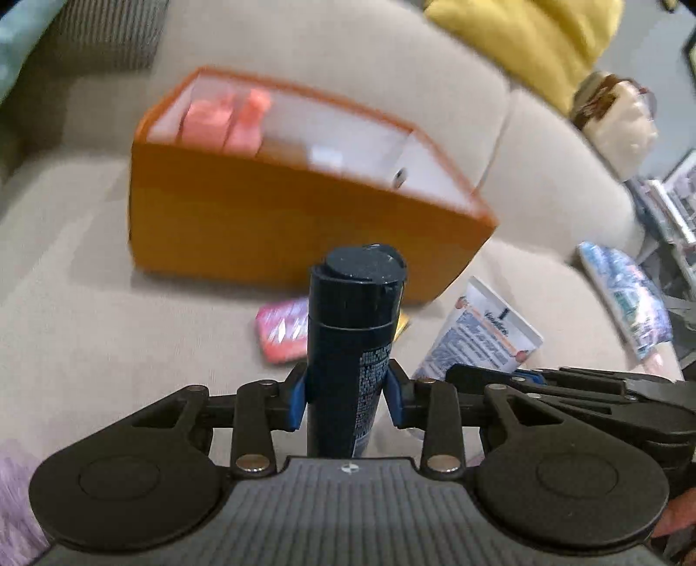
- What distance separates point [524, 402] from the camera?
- around 0.083 m
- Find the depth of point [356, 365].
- around 0.114 m
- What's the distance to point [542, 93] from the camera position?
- around 0.493 m
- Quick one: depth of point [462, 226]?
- around 0.287 m
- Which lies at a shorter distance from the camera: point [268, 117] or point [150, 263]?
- point [150, 263]
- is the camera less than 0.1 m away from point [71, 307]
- no
